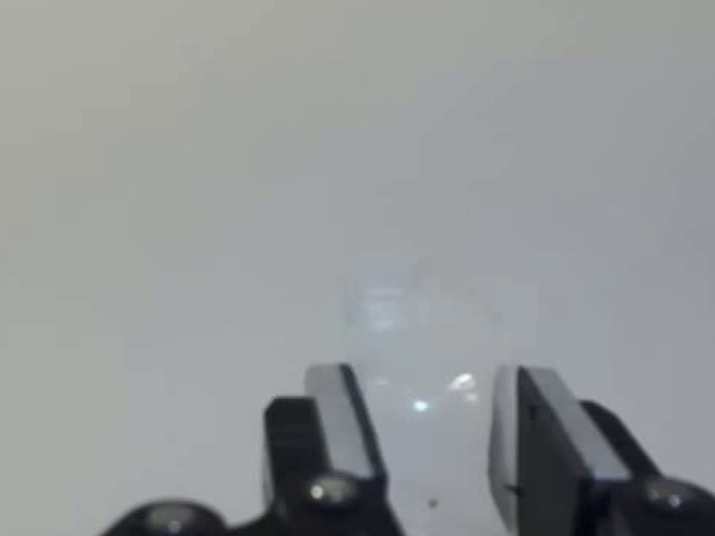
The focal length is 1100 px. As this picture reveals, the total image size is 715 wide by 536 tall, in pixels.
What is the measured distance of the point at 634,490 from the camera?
134 millimetres

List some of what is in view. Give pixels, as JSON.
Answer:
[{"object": "clear handle", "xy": [437, 453]}]

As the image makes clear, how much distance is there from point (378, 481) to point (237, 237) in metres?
0.417

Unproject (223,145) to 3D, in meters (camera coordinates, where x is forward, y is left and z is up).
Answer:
(0.548, 0.067, 0.061)

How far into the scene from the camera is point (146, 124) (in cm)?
54.0

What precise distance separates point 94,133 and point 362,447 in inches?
16.63

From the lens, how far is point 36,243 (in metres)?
0.519

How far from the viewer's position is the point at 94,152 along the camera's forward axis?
53.1 centimetres

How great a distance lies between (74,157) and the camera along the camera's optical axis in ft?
1.734

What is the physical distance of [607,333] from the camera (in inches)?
23.27

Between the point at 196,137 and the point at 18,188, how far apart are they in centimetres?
9.1

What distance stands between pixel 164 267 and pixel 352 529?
42.4 cm

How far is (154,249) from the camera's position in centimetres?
53.2

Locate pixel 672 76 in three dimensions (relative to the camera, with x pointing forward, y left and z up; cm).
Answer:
(62.1, -16.6, 10.2)

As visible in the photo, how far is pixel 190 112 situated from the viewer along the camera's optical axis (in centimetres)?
54.6
